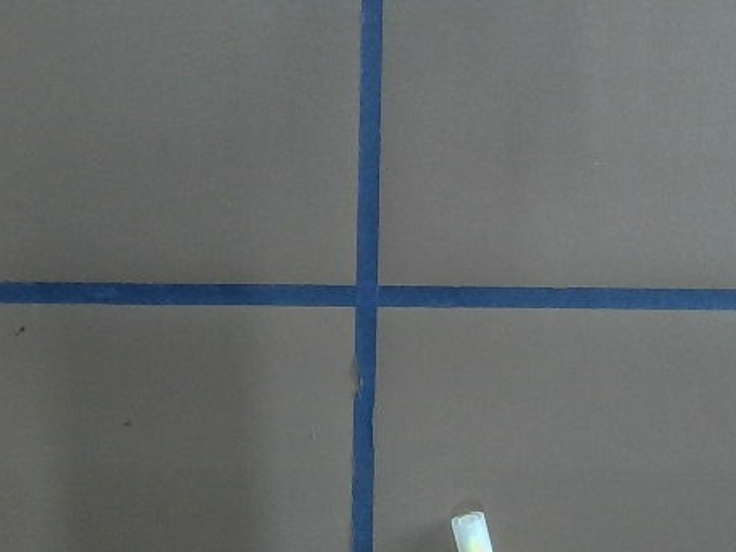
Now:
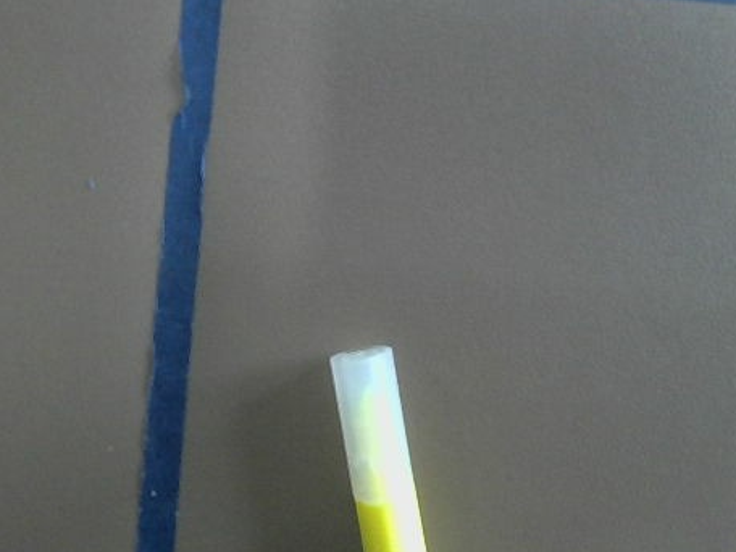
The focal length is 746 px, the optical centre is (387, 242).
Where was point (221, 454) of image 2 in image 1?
out of view
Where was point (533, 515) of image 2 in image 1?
out of view
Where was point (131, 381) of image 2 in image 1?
[341, 542]
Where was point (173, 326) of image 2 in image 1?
[362, 510]
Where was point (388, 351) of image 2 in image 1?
[481, 514]
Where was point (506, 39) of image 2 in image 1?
[528, 338]
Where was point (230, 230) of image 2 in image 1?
[389, 454]
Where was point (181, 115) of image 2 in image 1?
[359, 394]
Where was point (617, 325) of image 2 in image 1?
[602, 487]
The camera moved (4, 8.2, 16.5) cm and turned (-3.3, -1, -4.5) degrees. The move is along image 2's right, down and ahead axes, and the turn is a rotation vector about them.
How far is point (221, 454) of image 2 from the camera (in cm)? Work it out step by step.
In image 1: out of view, so can't triangulate
Depth: about 19.2 cm
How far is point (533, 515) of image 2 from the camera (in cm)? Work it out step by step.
In image 1: out of view, so can't triangulate
Depth: about 19.3 cm
